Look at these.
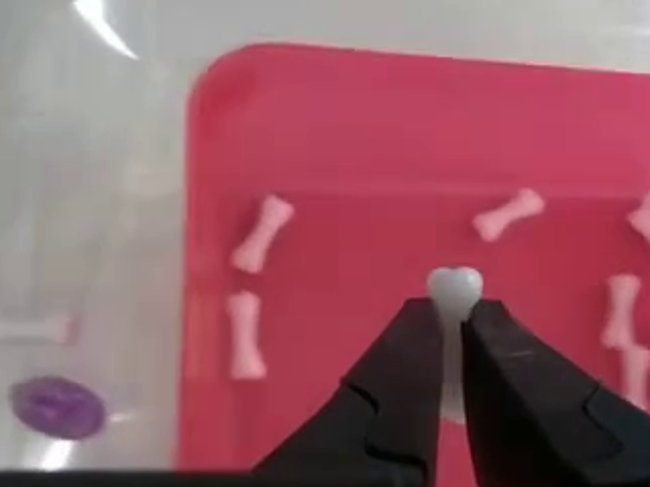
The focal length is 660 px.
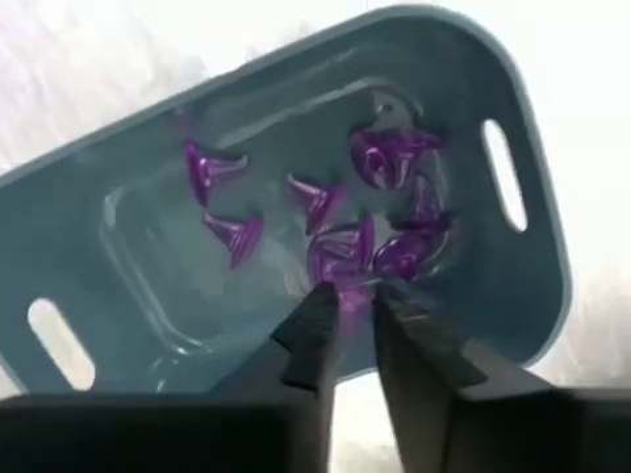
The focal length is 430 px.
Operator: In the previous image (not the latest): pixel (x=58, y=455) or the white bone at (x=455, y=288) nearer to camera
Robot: The white bone at (x=455, y=288).
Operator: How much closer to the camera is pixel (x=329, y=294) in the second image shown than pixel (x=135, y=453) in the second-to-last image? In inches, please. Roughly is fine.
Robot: 4in.
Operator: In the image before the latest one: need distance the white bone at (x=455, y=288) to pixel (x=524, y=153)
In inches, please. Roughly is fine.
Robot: Approximately 4in.
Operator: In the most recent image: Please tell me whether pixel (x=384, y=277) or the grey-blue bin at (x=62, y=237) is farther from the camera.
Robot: Pixel (x=384, y=277).
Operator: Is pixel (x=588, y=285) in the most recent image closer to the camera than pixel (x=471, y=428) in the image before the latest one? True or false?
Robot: False.
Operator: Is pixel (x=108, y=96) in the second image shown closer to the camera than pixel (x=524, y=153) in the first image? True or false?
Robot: True.
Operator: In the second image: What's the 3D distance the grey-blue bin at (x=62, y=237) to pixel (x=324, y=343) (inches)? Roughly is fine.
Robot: Approximately 4in.
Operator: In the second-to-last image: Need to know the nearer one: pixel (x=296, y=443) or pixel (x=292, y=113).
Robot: Pixel (x=296, y=443).
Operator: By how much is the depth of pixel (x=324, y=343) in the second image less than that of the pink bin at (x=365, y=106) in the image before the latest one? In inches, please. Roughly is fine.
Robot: 4in.
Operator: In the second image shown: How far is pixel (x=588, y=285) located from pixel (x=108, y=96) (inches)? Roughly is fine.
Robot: Approximately 8in.
